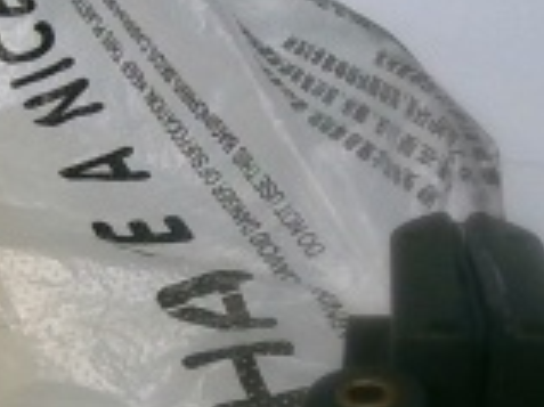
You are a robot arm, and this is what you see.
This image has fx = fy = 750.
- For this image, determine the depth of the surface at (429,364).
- 7.7cm.
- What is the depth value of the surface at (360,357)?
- 8.2cm.
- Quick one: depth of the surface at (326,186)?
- 14.9cm.
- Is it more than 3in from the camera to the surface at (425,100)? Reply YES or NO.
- YES.
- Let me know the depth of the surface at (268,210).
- 15.1cm.
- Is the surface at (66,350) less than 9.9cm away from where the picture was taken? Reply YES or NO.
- NO.
